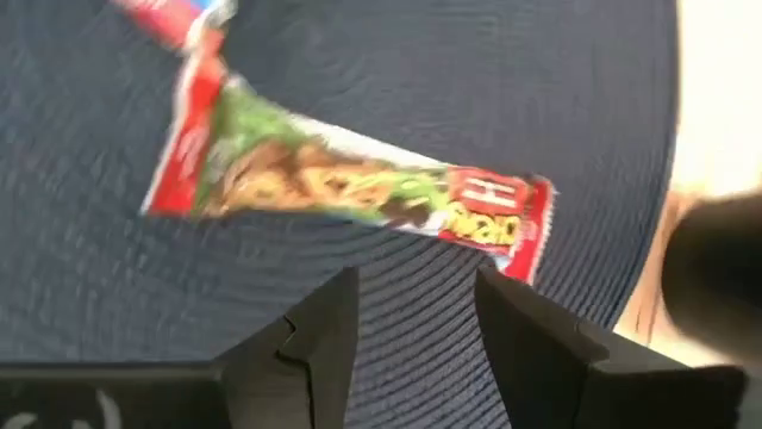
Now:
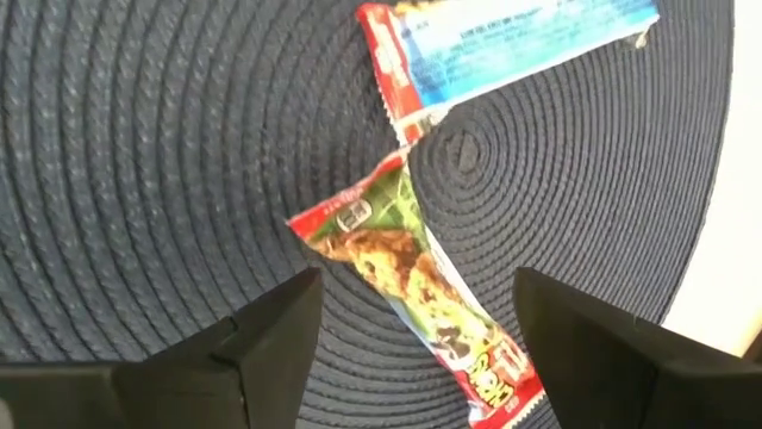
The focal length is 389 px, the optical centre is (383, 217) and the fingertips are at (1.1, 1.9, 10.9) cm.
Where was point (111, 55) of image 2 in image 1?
out of view
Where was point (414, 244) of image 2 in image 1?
[287, 146]
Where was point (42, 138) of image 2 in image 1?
out of view
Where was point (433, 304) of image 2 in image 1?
[351, 188]
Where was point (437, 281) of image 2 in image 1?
[338, 165]
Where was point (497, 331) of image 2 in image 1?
[453, 173]
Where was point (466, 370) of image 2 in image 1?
[444, 227]
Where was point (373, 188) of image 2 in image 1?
[221, 122]
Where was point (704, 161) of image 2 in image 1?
out of view
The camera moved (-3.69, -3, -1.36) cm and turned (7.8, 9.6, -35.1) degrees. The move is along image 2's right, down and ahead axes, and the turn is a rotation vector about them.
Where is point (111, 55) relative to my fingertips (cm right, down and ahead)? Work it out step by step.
Match in image 1: out of view, so can't triangulate
Depth by eye ≈ 9.2 cm
Right of the camera = (x − centre x) × depth / focal length = (111 − 383) × 9.2 / 389 = -6.4 cm
Down from the camera = (y − centre y) × depth / focal length = (55 − 217) × 9.2 / 389 = -3.8 cm
From the fingertips = (right, down, depth) − fingertips = (-6.4, -3.8, 9.2) − (1.1, 1.9, 10.9) = (-7.5, -5.7, -1.7) cm
Between the fingers? no
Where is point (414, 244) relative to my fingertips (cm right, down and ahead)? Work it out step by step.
Match in image 1: (287, 146)
Lens distortion: small
With the camera's turn undone = (287, 146) rotated by (-7.8, -9.6, 35.1) degrees = (267, 132)
Shift in x = 267 − 414 = -147 px
Pixels from centre = 267 − 383 = -116 px
Depth = (focal length × move right − pixels from centre × move ahead) / shift = (389 × (-3.69) − (-116) × (-1.36)) / (-147) = (-1435.41 − 157.76) / (-147) = -1593.17 / (-147) = 10.8 cm
Right of the camera = (x − centre x) × depth / focal length = (414 − 383) × 10.8 / 389 = 0.9 cm
Down from the camera = (y − centre y) × depth / focal length = (244 − 217) × 10.8 / 389 = 0.7 cm
From the fingertips = (right, down, depth) − fingertips = (0.9, 0.7, 10.8) − (1.1, 1.9, 10.9) = (-0.2, -1.2, -0.1) cm
Between the fingers? maybe
